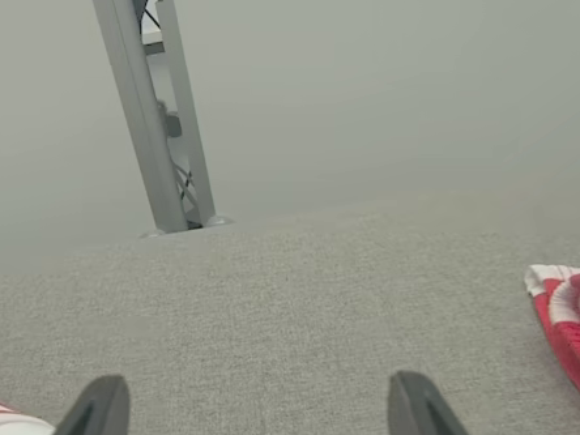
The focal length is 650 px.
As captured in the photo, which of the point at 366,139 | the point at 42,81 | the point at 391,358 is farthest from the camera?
the point at 366,139

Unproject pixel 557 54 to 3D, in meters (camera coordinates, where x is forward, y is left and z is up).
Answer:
(0.700, -0.266, 0.160)

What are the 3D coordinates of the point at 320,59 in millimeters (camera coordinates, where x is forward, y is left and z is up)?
(682, -29, 154)

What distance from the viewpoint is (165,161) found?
0.709 metres

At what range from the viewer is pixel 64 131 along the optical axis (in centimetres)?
67.9

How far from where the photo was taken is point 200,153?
2.328 ft

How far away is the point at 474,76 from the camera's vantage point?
70.2 centimetres

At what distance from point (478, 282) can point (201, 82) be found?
1.422ft

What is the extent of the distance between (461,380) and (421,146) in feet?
1.623

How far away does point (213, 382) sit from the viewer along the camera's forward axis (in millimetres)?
270

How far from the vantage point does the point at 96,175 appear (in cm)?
70.0

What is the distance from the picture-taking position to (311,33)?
2.200 ft

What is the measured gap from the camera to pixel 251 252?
0.387m

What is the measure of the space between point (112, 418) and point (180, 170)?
64.6 centimetres

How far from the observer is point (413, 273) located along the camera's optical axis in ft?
1.119

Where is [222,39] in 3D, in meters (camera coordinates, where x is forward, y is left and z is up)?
(0.667, 0.067, 0.170)

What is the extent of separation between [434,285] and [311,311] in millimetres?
64

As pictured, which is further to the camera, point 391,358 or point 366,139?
point 366,139

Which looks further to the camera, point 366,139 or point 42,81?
point 366,139

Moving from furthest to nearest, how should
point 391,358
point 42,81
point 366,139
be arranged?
point 366,139 → point 42,81 → point 391,358

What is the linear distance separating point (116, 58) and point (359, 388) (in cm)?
50.3

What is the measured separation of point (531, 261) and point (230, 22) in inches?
16.64
